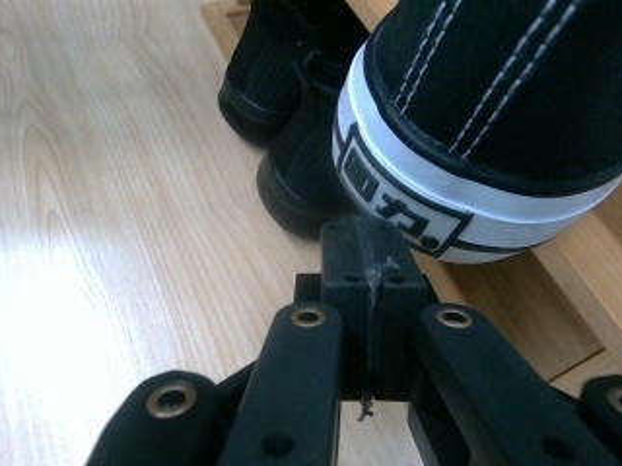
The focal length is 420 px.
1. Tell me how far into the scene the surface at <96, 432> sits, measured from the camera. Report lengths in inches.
9.9 inches or so.
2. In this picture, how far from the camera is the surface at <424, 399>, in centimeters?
Looks like 7.8 centimeters.
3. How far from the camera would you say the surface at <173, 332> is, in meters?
About 0.285 meters from the camera.
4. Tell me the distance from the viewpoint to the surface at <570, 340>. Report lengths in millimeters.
Somewhere near 313 millimeters.
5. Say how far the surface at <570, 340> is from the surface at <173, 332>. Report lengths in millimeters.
Around 289 millimeters, point to point.
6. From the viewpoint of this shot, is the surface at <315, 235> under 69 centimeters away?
yes
